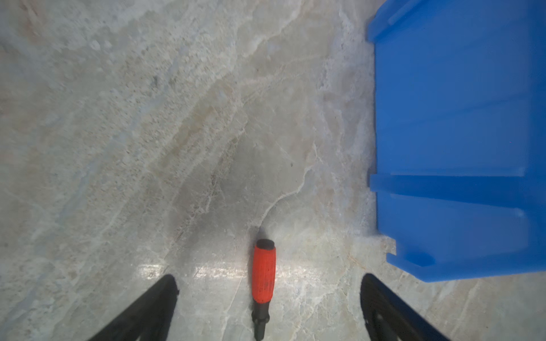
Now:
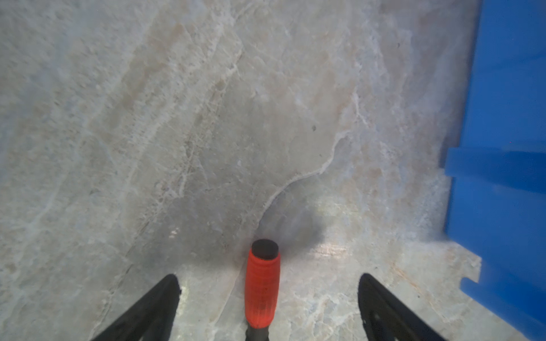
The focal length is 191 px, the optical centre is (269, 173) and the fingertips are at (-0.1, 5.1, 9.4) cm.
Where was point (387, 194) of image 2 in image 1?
[339, 205]
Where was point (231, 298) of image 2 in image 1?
[240, 288]
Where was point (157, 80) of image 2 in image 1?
[196, 137]
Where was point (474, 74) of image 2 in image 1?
[378, 132]
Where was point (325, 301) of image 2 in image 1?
[306, 286]
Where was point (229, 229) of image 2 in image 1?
[239, 234]
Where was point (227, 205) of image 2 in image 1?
[237, 217]
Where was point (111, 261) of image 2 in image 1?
[153, 263]
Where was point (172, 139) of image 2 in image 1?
[203, 174]
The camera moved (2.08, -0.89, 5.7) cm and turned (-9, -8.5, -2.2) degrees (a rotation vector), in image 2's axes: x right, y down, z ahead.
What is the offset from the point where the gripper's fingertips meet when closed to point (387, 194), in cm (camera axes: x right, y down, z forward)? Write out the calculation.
In image 1: (339, 205)
Lens distortion: small
Corrected for the turn = (339, 205) rotated by (9, 8.5, 2.2) degrees = (371, 179)
Disparity in x = 371 − 387 = -16 px
Pixels from centre = 371 − 269 = 102 px
Depth = (focal length × move right − pixels from centre × move ahead) ÷ disparity = (191 × 2.08 − 102 × 5.7) ÷ (-16) = (397.28 − 581.4) ÷ (-16) = -184.12 ÷ (-16) = 11.5 cm
Right of the camera = (x − centre x) × depth ÷ focal length = (387 − 269) × 11.5 ÷ 191 = 7.1 cm
Down from the camera = (y − centre y) × depth ÷ focal length = (194 − 173) × 11.5 ÷ 191 = 1.3 cm
Offset = (right, down, depth) − fingertips = (7.1, 1.3, 11.5) − (-0.1, 5.1, 9.4) = (7.2, -3.8, 2.1) cm
Between the fingers? no
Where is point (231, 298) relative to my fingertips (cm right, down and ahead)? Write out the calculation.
In image 1: (240, 288)
Lens distortion: small
Corrected for the turn = (240, 288) rotated by (9, 8.5, 2.2) degrees = (266, 249)
Disparity in y = 249 − 298 = -49 px
Pixels from centre = 249 − 173 = 76 px
Depth = (focal length × move down − pixels from centre × move ahead) ÷ disparity = (191 × (-0.89) − 76 × 5.7) ÷ (-49) = (-169.99 − 433.2) ÷ (-49) = -603.19 ÷ (-49) = 12.3 cm
Right of the camera ≈ -2.5 cm
Down from the camera ≈ 7.5 cm
Offset = (right, down, depth) − fingertips = (-2.5, 7.5, 12.3) − (-0.1, 5.1, 9.4) = (-2.4, 2.4, 2.9) cm
Between the fingers? no
